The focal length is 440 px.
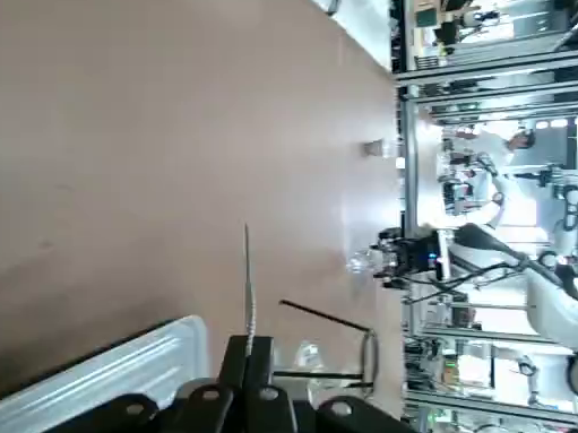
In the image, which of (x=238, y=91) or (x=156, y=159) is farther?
(x=238, y=91)

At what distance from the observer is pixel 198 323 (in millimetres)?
383

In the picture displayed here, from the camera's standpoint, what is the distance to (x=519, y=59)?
137.0 cm

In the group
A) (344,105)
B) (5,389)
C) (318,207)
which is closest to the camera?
(5,389)

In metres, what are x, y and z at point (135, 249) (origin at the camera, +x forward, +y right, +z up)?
(0.325, -0.115, -0.025)

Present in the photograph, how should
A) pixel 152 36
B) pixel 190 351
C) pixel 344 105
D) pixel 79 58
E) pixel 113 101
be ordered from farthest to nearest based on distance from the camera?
pixel 344 105
pixel 190 351
pixel 152 36
pixel 113 101
pixel 79 58

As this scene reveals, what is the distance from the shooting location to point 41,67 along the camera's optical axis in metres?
0.251

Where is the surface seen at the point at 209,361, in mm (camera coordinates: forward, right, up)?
(421, -77, -140)

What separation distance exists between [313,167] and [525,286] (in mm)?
630

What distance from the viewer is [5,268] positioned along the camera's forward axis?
23.0 cm

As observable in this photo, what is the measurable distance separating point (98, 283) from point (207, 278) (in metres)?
0.138

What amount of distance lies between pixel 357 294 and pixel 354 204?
0.667 ft

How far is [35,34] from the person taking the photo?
248 mm

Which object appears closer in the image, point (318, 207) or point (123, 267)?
point (123, 267)

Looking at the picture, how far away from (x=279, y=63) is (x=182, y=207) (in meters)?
0.299

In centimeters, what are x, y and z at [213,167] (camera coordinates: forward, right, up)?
(43.0, -7.5, 4.8)

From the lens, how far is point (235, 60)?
18.68 inches

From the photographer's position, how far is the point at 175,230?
0.372m

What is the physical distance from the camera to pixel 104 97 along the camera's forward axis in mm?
297

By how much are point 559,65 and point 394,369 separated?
1068 millimetres

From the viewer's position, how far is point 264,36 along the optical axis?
54.4 cm

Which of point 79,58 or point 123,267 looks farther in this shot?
point 123,267

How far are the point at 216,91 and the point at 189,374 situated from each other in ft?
0.887
